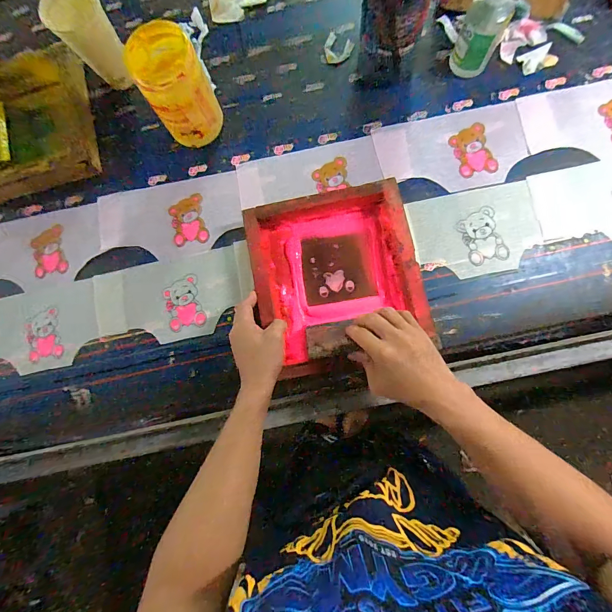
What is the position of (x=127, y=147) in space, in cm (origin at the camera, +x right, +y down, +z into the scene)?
(-31.1, -27.6, 58.0)

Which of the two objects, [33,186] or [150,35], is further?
[33,186]

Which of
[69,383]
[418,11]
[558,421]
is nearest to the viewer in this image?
[418,11]

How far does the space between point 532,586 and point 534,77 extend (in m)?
0.69

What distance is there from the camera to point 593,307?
492 mm

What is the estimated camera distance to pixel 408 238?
0.49 m

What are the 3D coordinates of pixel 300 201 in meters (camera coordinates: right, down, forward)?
(-0.009, -0.163, 0.518)

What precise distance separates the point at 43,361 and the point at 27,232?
0.720 ft

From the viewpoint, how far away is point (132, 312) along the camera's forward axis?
0.54 m

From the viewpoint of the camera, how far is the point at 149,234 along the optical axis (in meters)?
0.55

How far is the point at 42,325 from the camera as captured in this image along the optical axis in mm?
550

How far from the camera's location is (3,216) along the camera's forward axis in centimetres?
59.3

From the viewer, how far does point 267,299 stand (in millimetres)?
495

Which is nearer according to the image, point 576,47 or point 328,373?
point 328,373

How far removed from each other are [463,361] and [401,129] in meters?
0.39

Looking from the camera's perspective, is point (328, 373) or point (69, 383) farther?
point (69, 383)

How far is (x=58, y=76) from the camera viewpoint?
1.990 feet

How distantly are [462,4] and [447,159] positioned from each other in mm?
251

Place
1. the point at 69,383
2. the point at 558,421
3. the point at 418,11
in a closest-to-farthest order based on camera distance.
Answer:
the point at 418,11
the point at 69,383
the point at 558,421

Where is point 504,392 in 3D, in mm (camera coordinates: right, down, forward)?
(885, 387, 1482)

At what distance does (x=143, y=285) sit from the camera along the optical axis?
54.5 cm

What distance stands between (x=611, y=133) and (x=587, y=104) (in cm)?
5.8

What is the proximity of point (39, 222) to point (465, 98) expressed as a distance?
0.74 m
